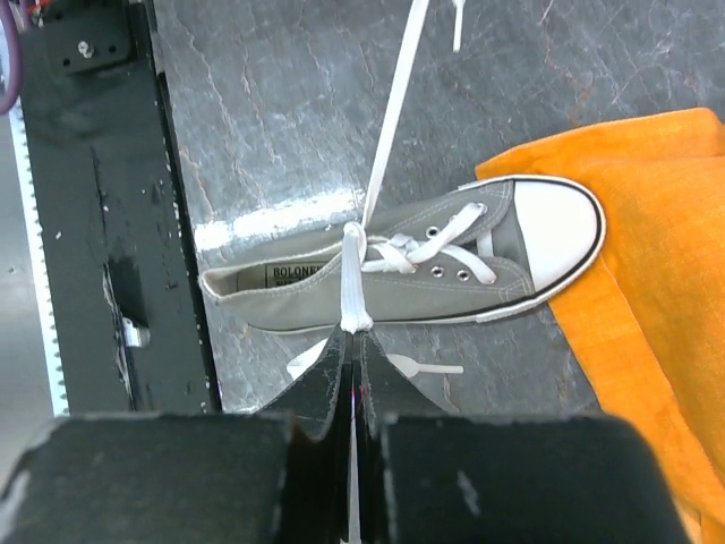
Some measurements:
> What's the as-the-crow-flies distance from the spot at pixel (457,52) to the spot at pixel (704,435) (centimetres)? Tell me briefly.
Around 29.6 centimeters, point to point.
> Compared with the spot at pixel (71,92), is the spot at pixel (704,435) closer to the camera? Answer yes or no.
Yes
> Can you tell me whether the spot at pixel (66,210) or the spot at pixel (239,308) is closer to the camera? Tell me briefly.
The nearer one is the spot at pixel (239,308).
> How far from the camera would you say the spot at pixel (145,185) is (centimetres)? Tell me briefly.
About 34.8 centimeters.
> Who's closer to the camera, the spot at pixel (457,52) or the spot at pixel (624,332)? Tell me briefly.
The closer one is the spot at pixel (624,332).
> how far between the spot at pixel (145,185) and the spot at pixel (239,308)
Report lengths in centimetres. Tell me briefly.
I get 15.3 centimeters.
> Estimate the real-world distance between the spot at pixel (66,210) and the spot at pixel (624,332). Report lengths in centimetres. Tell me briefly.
About 41.9 centimeters apart.
